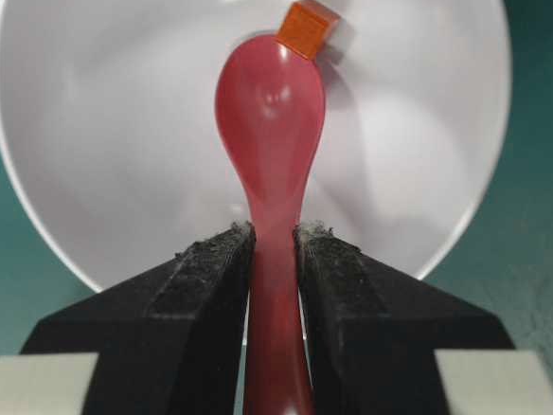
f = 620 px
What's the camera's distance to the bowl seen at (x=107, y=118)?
Approximately 0.224 metres
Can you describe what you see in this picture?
Black gripper fingers hold a red spoon over a white bowl, with a small orange block by the spoon's tip and a dark green surface underneath.
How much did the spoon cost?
I can't tell its price from a photo.
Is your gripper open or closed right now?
My gripper is closed around the handle of a red spoon.
